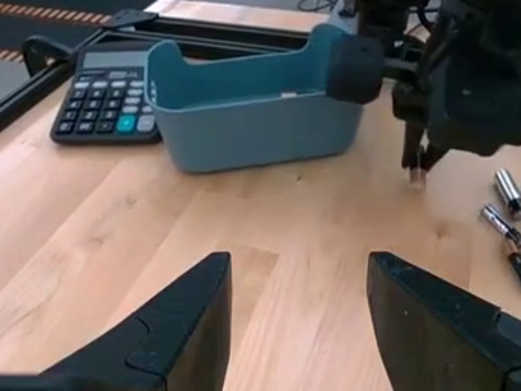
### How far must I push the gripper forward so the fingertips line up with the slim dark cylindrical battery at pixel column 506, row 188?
30 cm

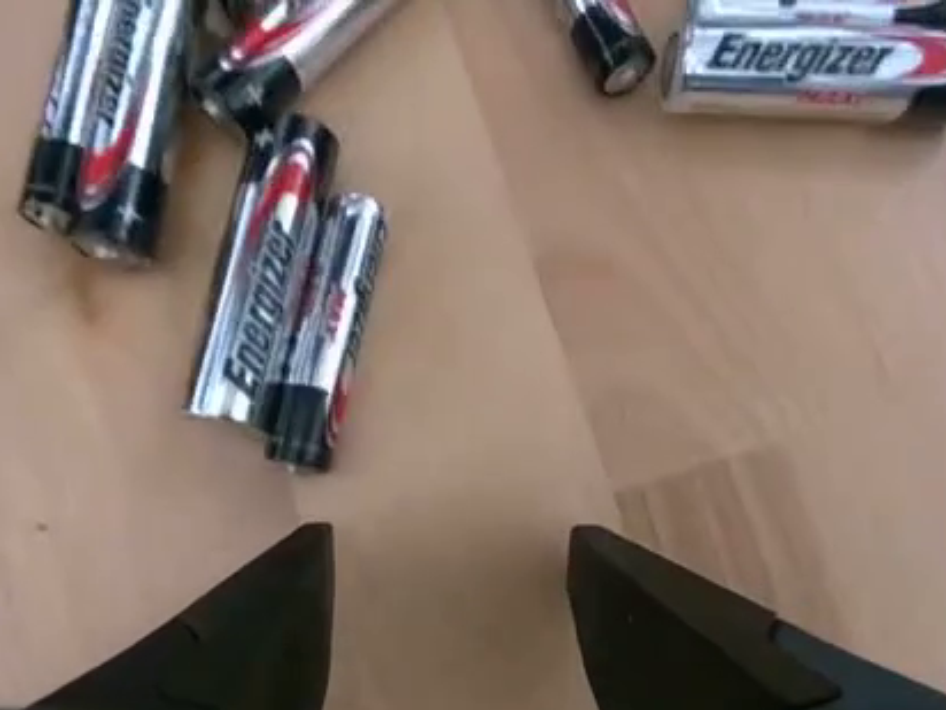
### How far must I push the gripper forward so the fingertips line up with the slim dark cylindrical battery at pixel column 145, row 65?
3 cm

